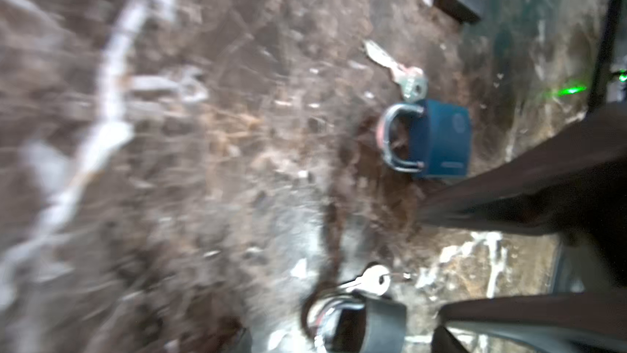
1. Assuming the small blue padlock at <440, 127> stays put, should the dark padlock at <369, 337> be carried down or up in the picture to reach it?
up
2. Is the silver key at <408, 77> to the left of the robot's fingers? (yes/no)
no
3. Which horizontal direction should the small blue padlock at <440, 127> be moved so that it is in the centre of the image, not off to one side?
left
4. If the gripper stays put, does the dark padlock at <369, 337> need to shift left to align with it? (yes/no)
yes
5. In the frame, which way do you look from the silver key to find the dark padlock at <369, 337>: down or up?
down
